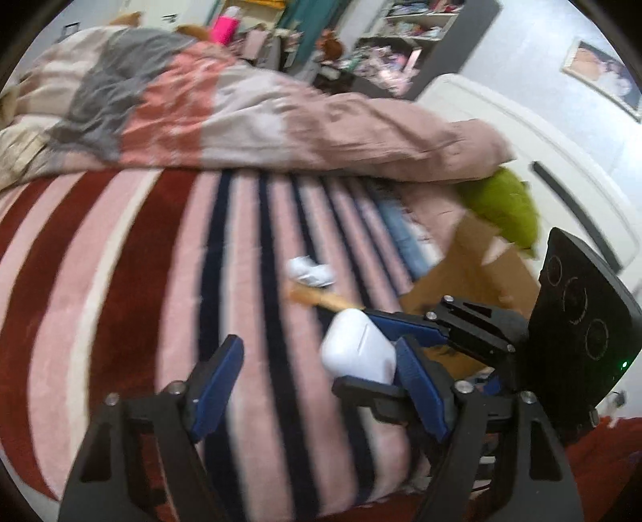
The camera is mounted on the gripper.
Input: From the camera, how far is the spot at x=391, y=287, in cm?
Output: 38.7
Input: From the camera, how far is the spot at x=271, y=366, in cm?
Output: 22.6
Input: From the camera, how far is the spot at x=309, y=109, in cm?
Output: 41.6
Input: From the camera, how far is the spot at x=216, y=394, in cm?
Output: 7.9
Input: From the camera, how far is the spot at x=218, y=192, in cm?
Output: 35.7
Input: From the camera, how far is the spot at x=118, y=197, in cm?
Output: 25.4
